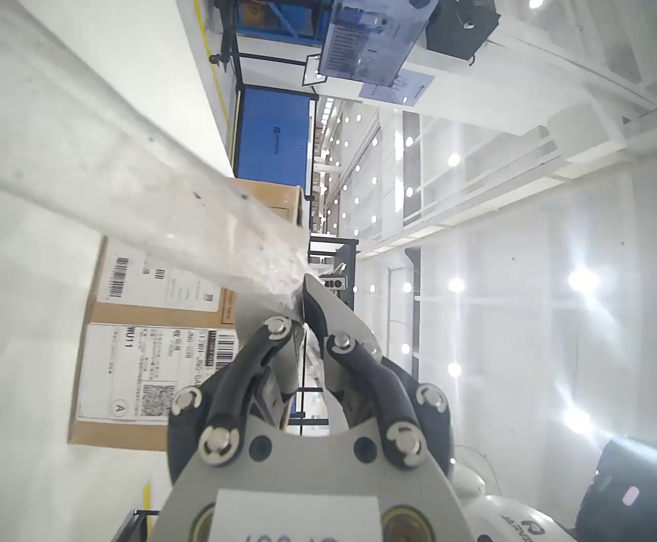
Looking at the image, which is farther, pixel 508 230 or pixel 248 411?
pixel 508 230

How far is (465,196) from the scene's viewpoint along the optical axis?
4359 mm

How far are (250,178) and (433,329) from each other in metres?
4.403

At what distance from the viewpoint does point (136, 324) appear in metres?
0.191

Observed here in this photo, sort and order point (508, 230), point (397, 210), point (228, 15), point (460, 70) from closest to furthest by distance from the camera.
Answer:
point (228, 15) → point (460, 70) → point (508, 230) → point (397, 210)

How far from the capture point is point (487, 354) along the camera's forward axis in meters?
4.199

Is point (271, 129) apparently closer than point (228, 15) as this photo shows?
No

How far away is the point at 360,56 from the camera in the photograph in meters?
2.247

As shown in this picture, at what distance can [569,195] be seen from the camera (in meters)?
3.605

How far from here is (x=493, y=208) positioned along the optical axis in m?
4.340

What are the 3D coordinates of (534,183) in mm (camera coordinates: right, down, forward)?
(3462, -1451, 3658)

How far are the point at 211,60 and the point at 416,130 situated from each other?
421.1 centimetres

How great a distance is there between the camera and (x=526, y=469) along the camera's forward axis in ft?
11.299

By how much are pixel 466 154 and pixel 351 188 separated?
2717 mm

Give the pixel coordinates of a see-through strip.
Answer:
[153, 204]

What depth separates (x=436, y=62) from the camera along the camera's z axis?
2683 mm

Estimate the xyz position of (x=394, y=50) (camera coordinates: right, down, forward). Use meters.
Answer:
(0.754, -2.092, 2.161)

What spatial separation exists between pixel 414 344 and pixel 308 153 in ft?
14.031
